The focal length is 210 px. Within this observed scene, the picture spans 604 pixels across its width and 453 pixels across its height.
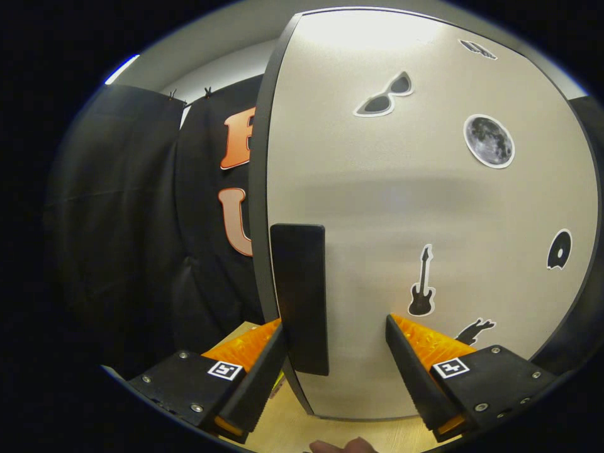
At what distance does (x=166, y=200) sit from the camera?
82.7cm

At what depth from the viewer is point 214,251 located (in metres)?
0.827

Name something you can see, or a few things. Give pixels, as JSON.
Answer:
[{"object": "dark handle", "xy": [301, 296]}, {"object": "pale cabinet door", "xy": [435, 207]}]

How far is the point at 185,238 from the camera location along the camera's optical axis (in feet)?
2.796

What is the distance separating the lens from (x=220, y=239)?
80.4 centimetres

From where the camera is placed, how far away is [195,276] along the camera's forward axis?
2.782 ft

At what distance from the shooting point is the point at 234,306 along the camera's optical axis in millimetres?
838

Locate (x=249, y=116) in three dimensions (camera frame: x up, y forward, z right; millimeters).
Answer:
(506, 705, -235)

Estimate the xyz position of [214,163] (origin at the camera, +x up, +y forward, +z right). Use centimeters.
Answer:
(29.8, 77.8, -37.6)

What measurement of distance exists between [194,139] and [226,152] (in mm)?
271

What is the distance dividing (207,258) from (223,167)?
1.459 feet

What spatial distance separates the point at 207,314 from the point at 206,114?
42.90 inches

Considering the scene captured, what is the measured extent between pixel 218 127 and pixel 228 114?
77 mm

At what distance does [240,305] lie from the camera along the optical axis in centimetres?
83.6

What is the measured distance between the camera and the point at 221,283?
2.772 ft
